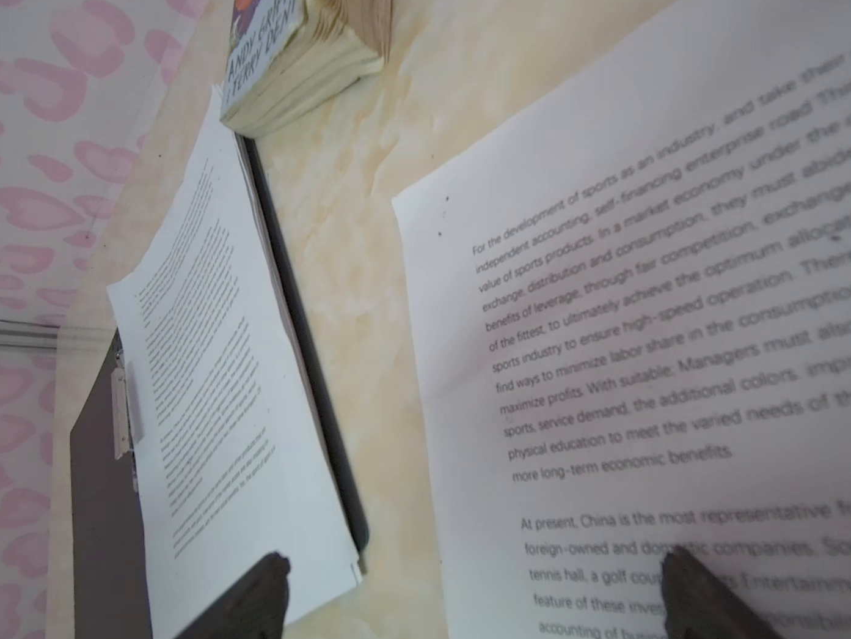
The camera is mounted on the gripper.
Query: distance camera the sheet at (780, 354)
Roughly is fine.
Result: 0.09 meters
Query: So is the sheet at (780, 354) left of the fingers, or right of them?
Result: Right
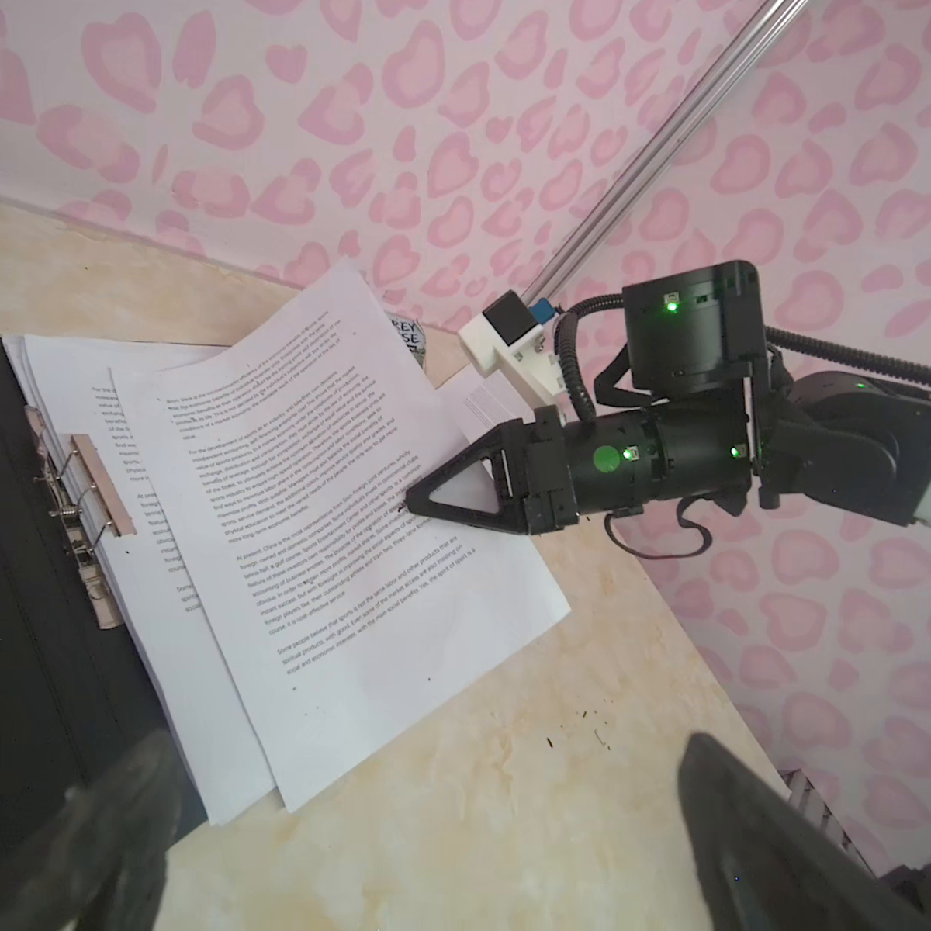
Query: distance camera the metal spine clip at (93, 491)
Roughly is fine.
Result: 0.30 meters
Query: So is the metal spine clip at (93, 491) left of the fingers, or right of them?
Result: Left
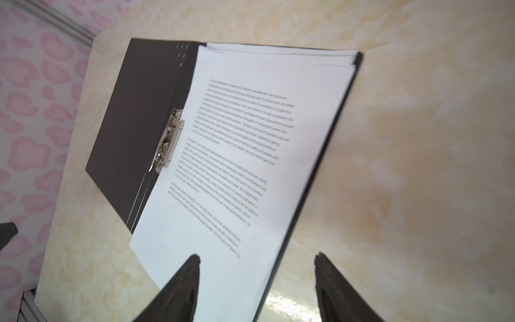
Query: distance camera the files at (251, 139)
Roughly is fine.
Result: 0.20 meters
